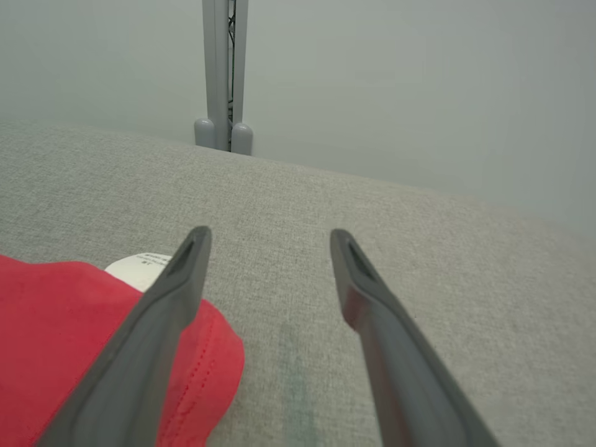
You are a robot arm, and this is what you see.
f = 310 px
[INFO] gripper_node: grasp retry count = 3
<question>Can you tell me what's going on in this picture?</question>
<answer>Two dark gripper fingers reach over a speckled grey surface, with a red item and a pale rounded piece at the left and upright grey posts against a plain wall behind.</answer>
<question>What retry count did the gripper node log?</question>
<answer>3 retries</answer>
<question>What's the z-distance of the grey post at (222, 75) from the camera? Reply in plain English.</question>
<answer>Estimated at 0.485 metres.</answer>
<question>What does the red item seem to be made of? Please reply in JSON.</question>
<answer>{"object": "red item", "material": "fabric"}</answer>
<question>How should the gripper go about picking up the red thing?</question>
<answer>Pinch it gently by an edge, since it looks soft and could fold.</answer>
